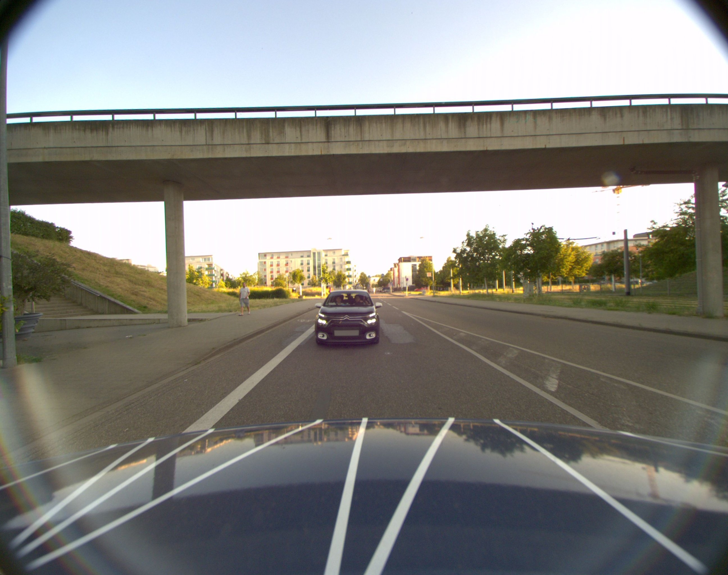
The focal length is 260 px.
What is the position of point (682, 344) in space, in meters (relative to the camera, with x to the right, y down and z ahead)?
(8.47, 1.46, 6.84)

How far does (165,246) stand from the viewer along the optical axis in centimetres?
954

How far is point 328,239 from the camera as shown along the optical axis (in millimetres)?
36905

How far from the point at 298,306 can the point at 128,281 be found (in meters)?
12.7

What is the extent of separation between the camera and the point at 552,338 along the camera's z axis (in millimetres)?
7913

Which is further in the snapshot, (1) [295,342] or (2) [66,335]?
(2) [66,335]

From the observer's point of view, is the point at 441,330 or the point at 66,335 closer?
the point at 441,330

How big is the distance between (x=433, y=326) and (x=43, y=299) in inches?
527

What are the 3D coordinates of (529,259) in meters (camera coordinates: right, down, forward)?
(13.12, -2.46, 20.48)

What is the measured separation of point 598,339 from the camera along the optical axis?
7.63 meters

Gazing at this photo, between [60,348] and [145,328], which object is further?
[145,328]

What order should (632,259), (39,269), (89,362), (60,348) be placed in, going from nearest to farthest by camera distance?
(89,362) → (60,348) → (39,269) → (632,259)

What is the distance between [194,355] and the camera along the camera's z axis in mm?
6161

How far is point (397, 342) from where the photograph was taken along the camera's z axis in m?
7.67

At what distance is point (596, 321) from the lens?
10446 millimetres

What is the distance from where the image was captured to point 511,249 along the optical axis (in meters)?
20.2

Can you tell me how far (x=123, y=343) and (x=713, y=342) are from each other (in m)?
16.4

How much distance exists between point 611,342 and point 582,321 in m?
4.24

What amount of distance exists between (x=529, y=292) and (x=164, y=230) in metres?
28.3

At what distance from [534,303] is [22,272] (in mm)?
25092

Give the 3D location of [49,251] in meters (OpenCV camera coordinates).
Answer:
(-21.19, -2.58, 17.13)

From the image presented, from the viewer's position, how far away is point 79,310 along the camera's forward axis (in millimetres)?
13915

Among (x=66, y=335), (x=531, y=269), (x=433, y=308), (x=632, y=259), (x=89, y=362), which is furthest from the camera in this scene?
(x=632, y=259)
